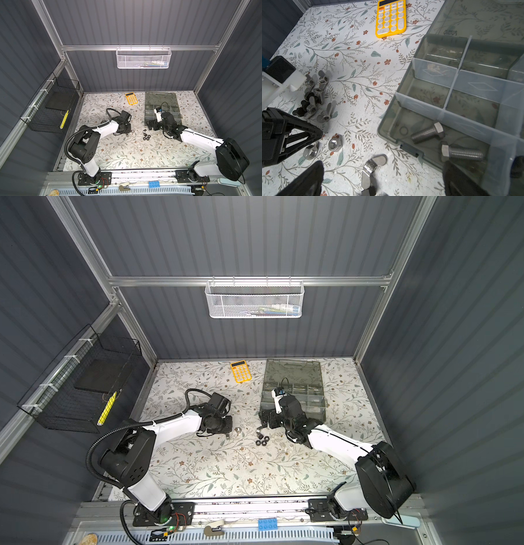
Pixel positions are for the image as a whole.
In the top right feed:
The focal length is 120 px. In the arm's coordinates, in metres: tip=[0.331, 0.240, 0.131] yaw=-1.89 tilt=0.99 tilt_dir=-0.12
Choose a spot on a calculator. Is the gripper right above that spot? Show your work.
Calculator: at (391, 16)
Spot straight below the gripper: (403, 166)
Error right in the image ≈ 0.001 m
Error up in the image ≈ 0.349 m
Image right, in the arm's axes = (cos(yaw), sin(yaw)) = (cos(-1.89), sin(-1.89)) = (-0.314, -0.949)
Image up, in the arm's axes = (-sin(yaw), cos(yaw)) = (0.949, -0.314)
Move = error right × image right + error up × image up = 0.001 × (-0.314, -0.949) + 0.349 × (0.949, -0.314) = (0.331, -0.111) m
New position = tip + move = (0.331, 0.240) + (0.331, -0.111) = (0.662, 0.129) m
Length of the move = √(0.331² + (-0.111)²) = 0.349 m
Lined up (within 0.02 m)? 0.349 ≥ 0.02, so no
